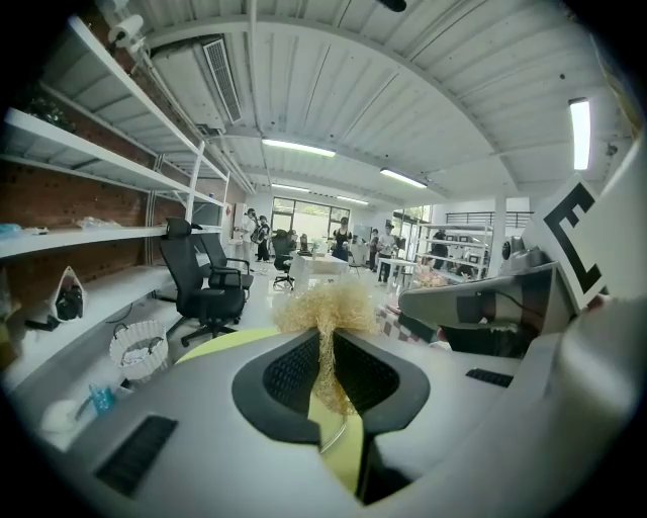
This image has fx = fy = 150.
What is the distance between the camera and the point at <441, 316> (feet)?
Somewhere near 0.3 feet.
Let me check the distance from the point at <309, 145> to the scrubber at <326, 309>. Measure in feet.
About 9.0 feet apart.
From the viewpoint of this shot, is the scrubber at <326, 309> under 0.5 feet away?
yes
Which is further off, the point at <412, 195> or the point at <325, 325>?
The point at <412, 195> lies farther out.
